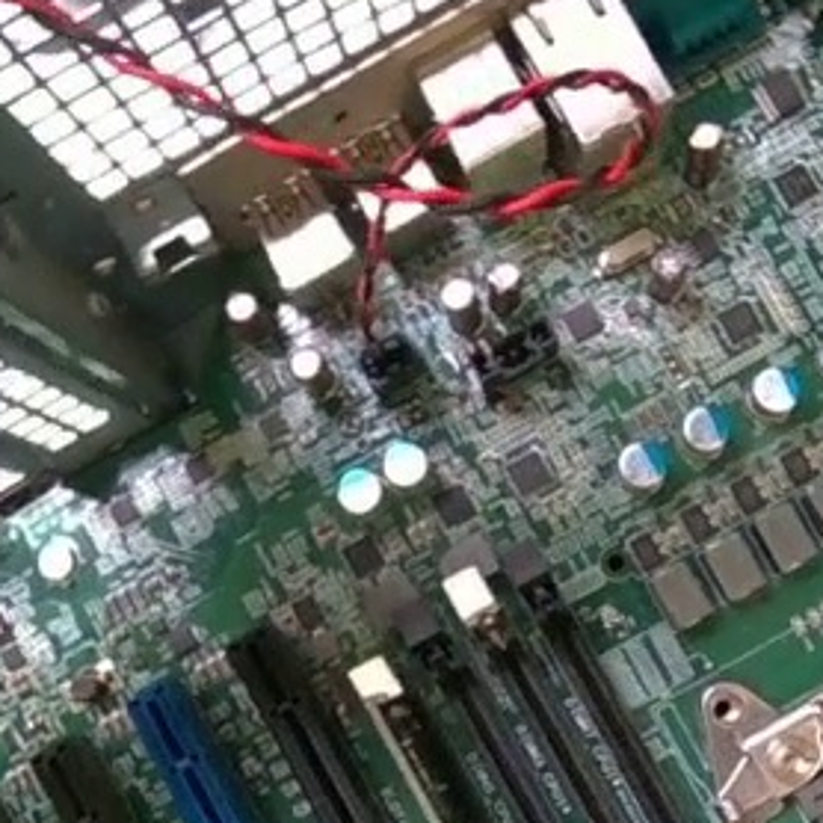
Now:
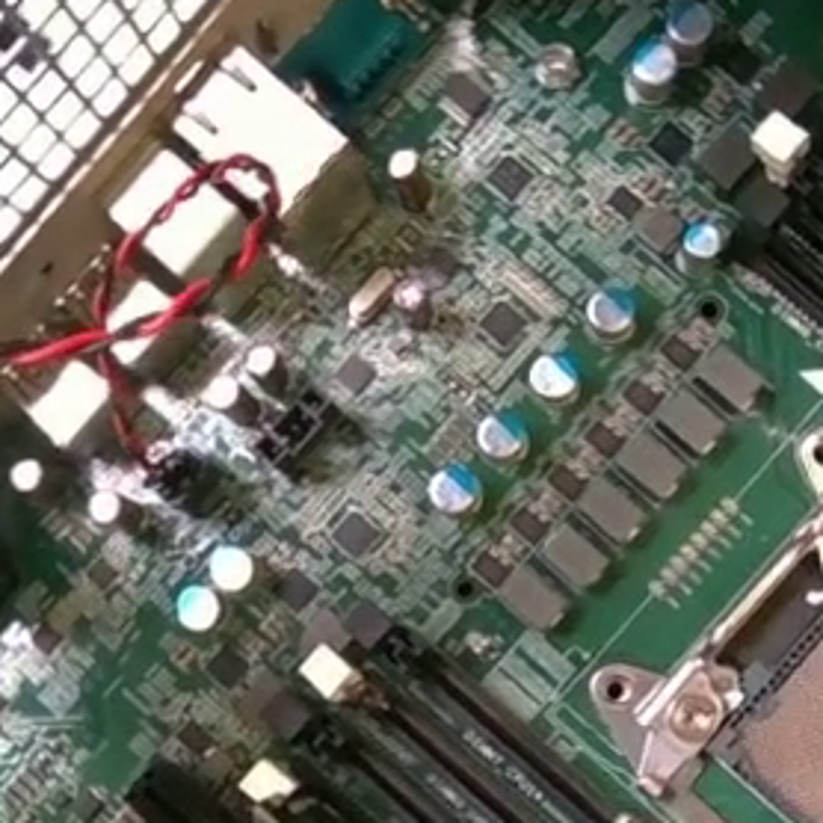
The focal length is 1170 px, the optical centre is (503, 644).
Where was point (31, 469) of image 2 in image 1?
[246, 303]
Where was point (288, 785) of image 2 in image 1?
[394, 689]
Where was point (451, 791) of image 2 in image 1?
[535, 749]
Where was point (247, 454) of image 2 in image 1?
[453, 361]
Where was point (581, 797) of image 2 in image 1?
[660, 798]
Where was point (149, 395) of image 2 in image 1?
[379, 272]
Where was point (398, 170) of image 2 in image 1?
[698, 141]
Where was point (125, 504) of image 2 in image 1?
[323, 368]
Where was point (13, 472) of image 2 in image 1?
[229, 300]
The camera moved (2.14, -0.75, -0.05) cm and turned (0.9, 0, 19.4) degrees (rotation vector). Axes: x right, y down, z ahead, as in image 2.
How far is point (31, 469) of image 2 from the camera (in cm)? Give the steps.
In image 1: (246, 303)
Lens distortion: small
With the camera's turn undone = (246, 303) rotated by (-0.9, 0, -19.4) degrees = (152, 427)
Parallax in x = 152 − 31 = 121 px
Pixels from centre = 152 − 503 = -351 px
Depth = (focal length × move right − pixels from centre × move ahead) ÷ parallax = (1170 × 2.14 − (-351) × (-0.05)) ÷ 121 = (2503.8 − 17.55) ÷ 121 = 2486.25 ÷ 121 = 20.5 cm
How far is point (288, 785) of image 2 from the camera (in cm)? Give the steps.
In image 1: (394, 689)
Lens distortion: small
With the camera's turn undone = (394, 689) rotated by (-0.9, 0, -19.4) degrees = (418, 741)
Parallax in x = 418 − 288 = 130 px
Pixels from centre = 418 − 503 = -85 px
Depth = (focal length × move right − pixels from centre × move ahead) ÷ parallax = (1170 × 2.14 − (-85) × (-0.05)) ÷ 130 = (2503.8 − 4.25) ÷ 130 = 2499.55 ÷ 130 = 19.2 cm
